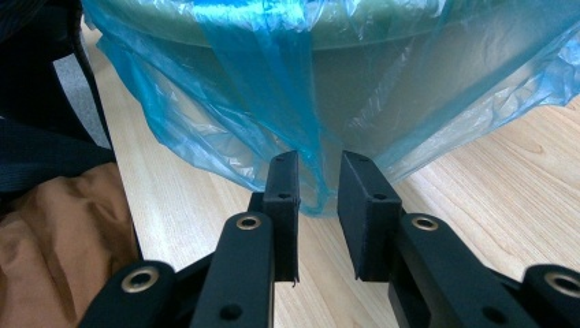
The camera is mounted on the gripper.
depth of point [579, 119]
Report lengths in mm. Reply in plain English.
275 millimetres.
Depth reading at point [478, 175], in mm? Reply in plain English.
Approximately 258 millimetres.
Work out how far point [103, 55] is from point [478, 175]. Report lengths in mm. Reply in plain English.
Best guess: 467 millimetres.
